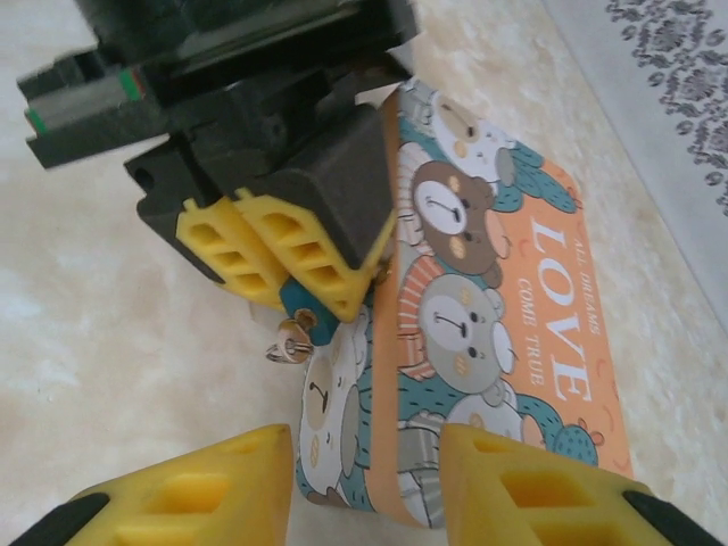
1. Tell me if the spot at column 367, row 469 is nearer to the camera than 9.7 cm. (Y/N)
N
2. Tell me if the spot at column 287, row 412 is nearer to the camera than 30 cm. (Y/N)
Y
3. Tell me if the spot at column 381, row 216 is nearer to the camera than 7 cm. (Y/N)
N
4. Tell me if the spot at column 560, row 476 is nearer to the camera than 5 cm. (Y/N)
N
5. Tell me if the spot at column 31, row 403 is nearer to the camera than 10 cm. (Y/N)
N
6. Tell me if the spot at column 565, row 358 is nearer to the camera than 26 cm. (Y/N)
Y
